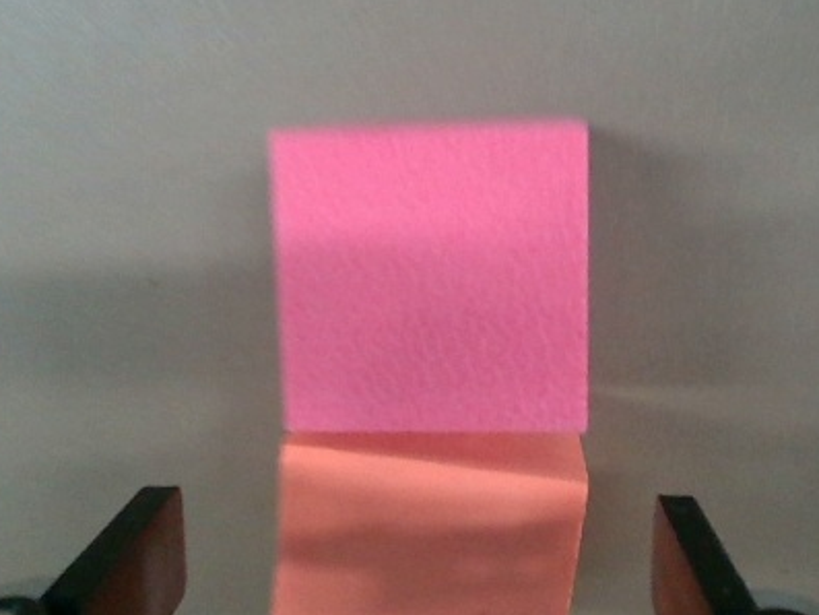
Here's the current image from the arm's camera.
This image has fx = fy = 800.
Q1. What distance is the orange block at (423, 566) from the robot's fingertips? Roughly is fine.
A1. Approximately 1 cm

